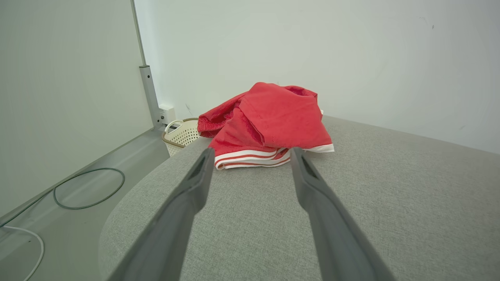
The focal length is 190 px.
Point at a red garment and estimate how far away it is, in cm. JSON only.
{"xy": [266, 122], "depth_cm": 25.5}
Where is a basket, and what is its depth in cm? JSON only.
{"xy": [184, 129], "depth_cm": 85.8}
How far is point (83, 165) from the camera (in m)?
0.639
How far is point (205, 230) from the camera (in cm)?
21.0
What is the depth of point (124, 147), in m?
0.851
